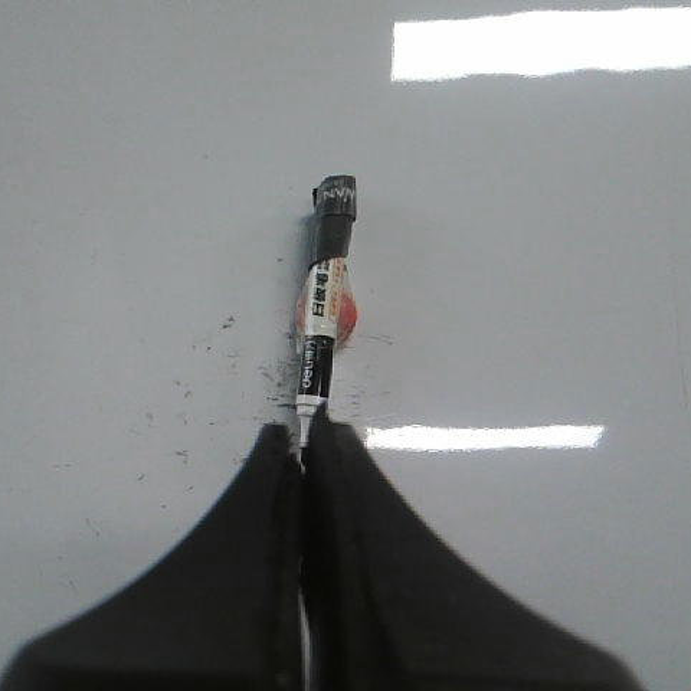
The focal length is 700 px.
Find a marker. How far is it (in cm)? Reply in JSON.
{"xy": [327, 313], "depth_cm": 31.8}
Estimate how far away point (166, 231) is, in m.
0.361
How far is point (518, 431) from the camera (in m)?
0.337
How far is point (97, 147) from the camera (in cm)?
37.2
